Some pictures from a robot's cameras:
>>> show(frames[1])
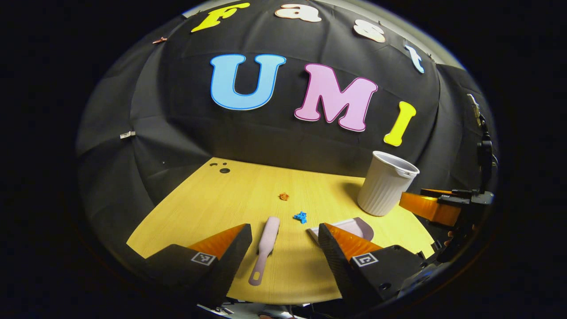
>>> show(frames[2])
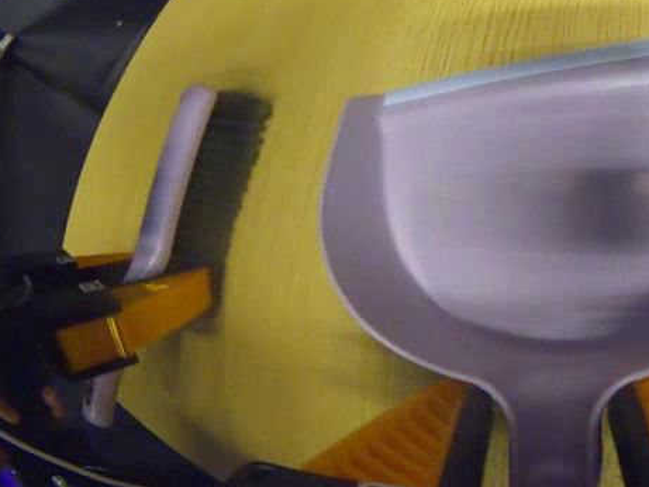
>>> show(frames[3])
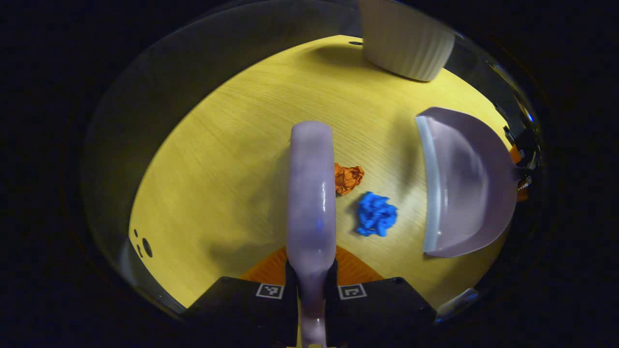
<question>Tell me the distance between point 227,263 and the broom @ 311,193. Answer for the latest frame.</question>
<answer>approx 5.3 inches</answer>
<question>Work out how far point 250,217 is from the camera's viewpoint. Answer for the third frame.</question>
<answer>Looks like 5.5 inches.</answer>
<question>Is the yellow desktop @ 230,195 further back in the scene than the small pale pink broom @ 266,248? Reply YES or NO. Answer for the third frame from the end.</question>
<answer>YES</answer>
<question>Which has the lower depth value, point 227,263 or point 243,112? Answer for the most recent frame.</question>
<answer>Point 227,263, by the look of it.</answer>
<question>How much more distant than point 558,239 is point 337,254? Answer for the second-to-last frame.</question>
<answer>Just about 1.0 inches.</answer>
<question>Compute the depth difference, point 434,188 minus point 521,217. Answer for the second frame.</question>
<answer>Around 1.0 inches deeper.</answer>
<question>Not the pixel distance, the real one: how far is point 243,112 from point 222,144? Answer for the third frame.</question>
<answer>Roughly 2.2 inches.</answer>
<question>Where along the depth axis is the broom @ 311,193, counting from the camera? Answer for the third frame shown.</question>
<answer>Somewhere near 4.1 inches.</answer>
